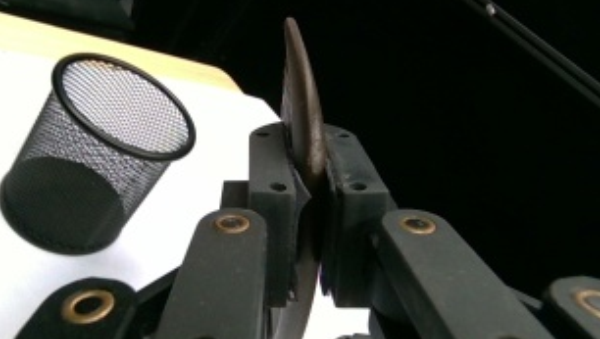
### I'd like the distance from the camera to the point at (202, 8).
145.0 cm

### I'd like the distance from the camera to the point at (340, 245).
8.7 cm

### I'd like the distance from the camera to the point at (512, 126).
110.4 cm

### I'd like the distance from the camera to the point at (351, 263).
8.8 cm

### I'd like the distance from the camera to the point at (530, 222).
109.6 cm

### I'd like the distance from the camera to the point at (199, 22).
149.3 cm

